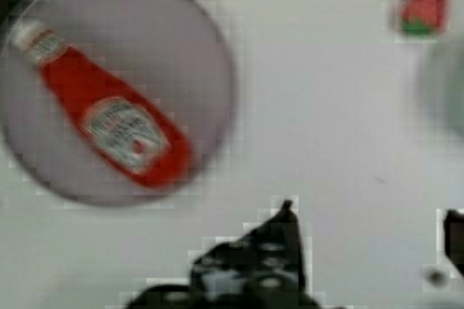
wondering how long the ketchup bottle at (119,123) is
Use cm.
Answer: Estimated 17.4cm.
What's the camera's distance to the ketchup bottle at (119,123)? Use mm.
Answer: It's 420mm away.
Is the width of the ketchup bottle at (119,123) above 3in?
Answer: no
